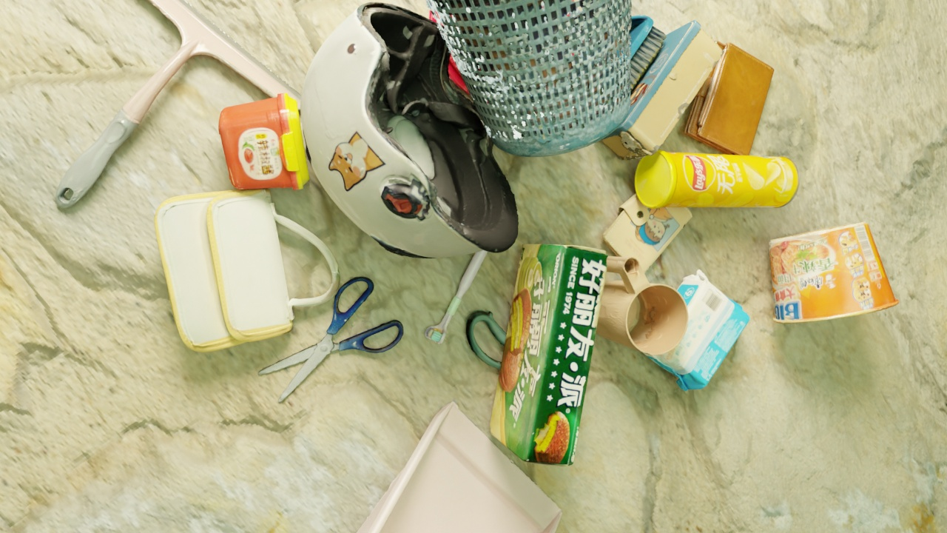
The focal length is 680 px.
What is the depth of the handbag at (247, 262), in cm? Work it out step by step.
Opposite edges: (162, 269), (338, 269)
Physical span across the view: about 18.7 cm
Span in pixels = 338 - 162 = 176 px
Distance = focal length * physical span / span in pixels = 680 * 18.7 / 176 = 72.2 cm
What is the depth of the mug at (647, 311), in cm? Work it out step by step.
Opposite edges: (634, 258), (634, 349)
Physical span across the view: about 11.2 cm
Span in pixels = 349 - 258 = 91 px
Distance = focal length * physical span / span in pixels = 680 * 11.2 / 91 = 83.7 cm
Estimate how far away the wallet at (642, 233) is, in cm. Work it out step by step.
Opposite edges: (688, 210), (639, 269)
Physical span across the view: about 10.0 cm
Span in pixels = sqrt((688 - 639)^2 + (269 - 210)^2) = 77 px
Distance = focal length * physical span / span in pixels = 680 * 10.0 / 77 = 88.3 cm
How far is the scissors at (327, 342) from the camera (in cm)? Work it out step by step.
Opposite edges: (279, 402), (398, 320)
Physical span across the view: about 16.5 cm
Span in pixels = sqrt((398 - 279)^2 + (402 - 320)^2) = 145 px
Distance = focal length * physical span / span in pixels = 680 * 16.5 / 145 = 77.4 cm
